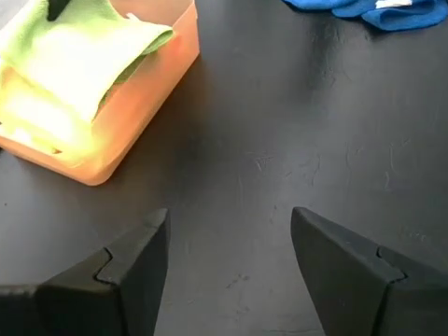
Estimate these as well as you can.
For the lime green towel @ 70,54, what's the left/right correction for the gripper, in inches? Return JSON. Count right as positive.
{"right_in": -6.2}

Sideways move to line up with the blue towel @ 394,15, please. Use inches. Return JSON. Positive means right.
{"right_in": 8.3}

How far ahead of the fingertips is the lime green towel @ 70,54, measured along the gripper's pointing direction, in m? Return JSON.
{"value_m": 0.257}

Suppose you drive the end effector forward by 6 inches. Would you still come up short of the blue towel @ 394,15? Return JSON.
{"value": true}

